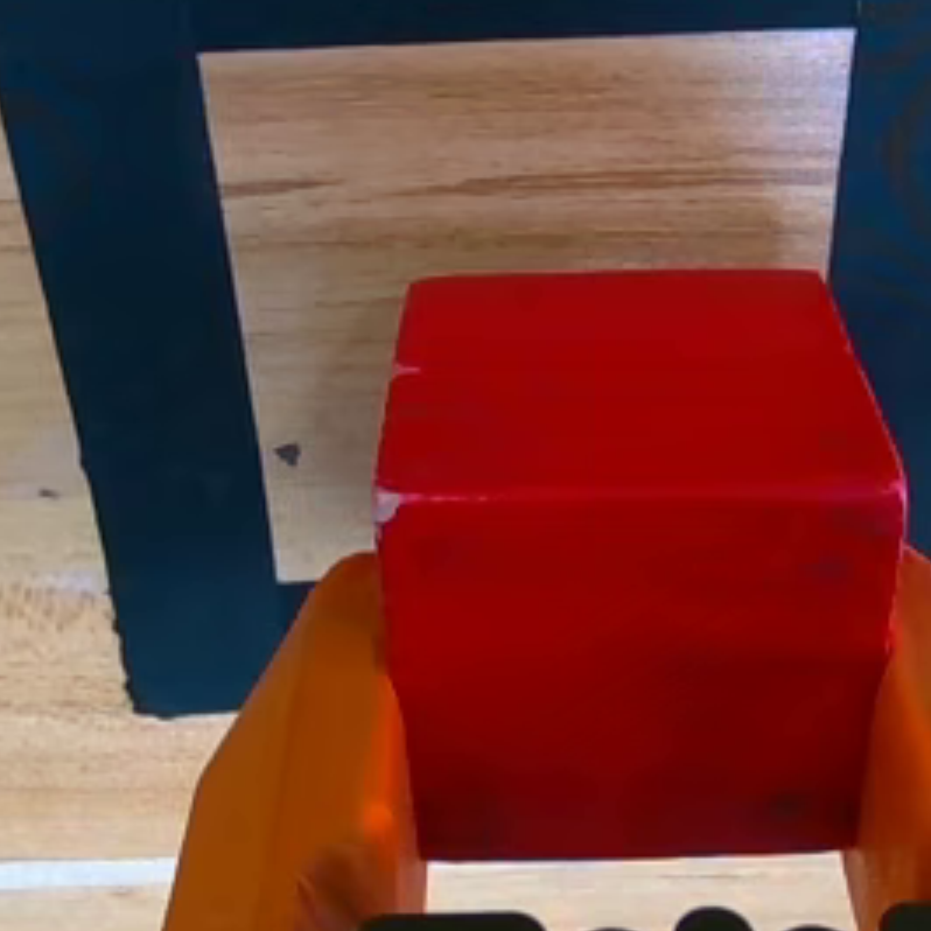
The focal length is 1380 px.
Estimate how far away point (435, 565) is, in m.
0.107
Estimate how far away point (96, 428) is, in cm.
15.2
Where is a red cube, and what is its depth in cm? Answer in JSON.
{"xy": [635, 470], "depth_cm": 10.5}
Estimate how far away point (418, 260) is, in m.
0.142
